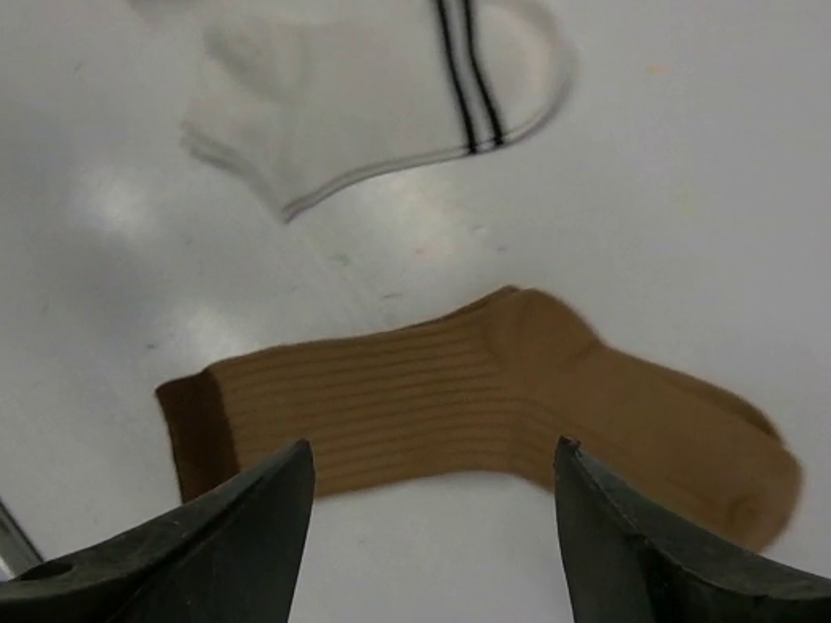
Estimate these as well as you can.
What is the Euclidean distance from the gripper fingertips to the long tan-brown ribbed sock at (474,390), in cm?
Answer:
The gap is 15.7 cm.
